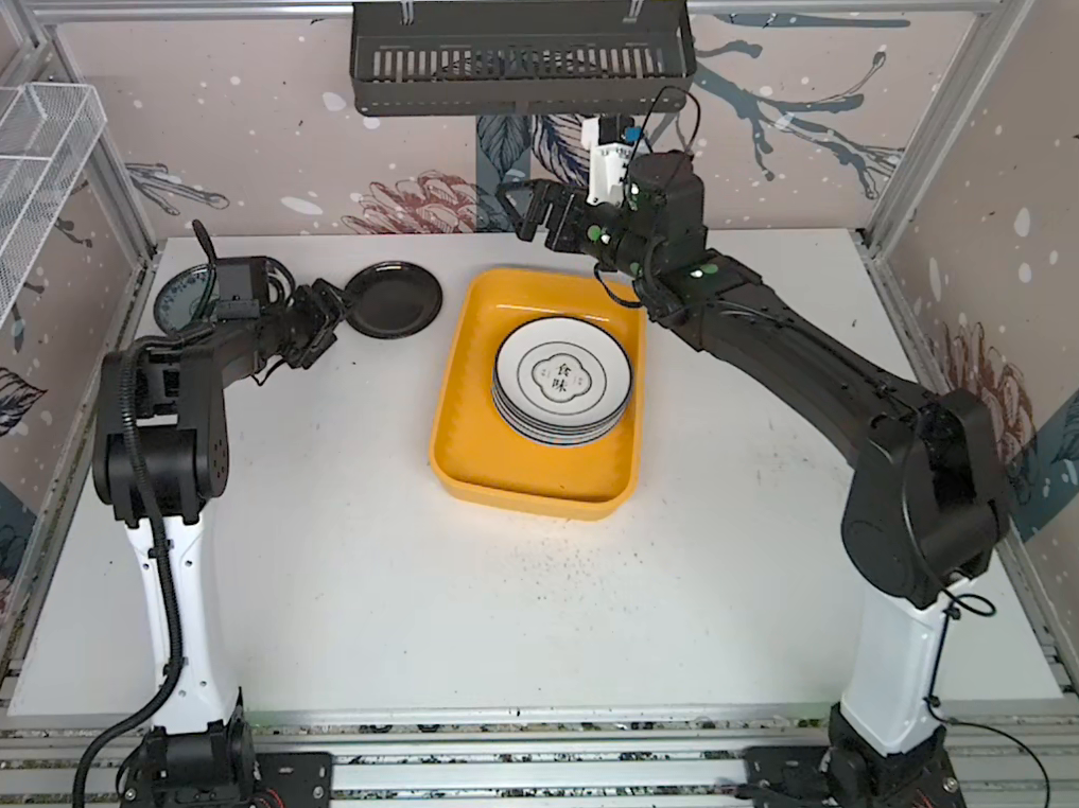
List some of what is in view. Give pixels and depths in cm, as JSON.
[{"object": "small black plate", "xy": [388, 299], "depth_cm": 113.4}, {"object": "black hanging wire basket", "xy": [411, 56], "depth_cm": 95.2}]
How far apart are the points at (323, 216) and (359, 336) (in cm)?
25.0
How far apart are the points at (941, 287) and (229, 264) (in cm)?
97.8
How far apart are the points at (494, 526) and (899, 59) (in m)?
0.814
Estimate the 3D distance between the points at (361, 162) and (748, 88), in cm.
56.9
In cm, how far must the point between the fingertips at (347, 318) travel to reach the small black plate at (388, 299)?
7.3
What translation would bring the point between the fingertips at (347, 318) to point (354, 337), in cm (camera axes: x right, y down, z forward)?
1.0, 2.7, 0.3
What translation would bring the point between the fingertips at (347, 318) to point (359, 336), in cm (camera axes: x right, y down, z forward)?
1.6, 2.6, 0.3
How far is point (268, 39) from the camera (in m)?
1.017
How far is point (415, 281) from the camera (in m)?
1.166
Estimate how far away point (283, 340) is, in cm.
95.6
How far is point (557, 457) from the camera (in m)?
0.962
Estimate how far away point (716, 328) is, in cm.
64.0
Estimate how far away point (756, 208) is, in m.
1.225
